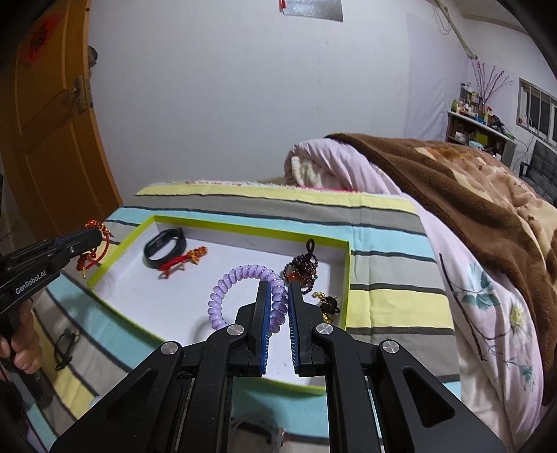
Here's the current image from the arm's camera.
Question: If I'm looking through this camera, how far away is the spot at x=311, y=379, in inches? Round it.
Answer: approximately 5in

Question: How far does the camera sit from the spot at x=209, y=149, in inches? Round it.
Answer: approximately 45in

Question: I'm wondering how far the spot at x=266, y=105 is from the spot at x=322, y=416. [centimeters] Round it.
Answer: approximately 129cm

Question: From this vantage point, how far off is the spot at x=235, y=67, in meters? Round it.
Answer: approximately 0.88m

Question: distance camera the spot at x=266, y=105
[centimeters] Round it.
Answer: approximately 106cm

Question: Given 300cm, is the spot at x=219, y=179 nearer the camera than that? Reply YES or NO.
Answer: YES

